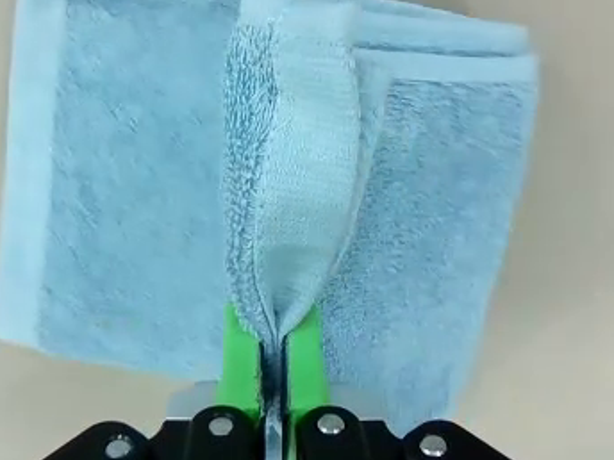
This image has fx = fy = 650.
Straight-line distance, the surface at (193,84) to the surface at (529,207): 5.6 inches.
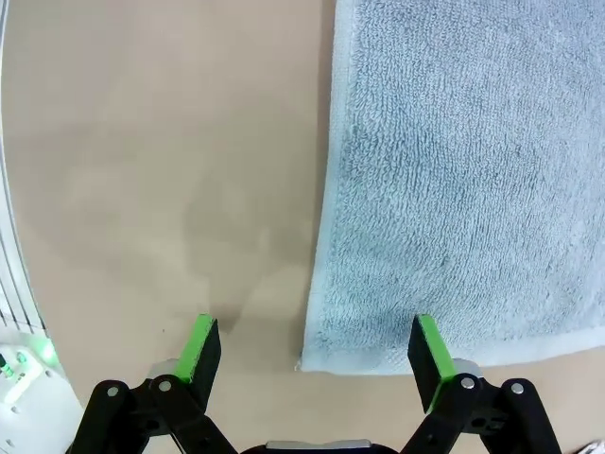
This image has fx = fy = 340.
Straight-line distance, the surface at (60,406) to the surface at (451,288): 18.3 inches.
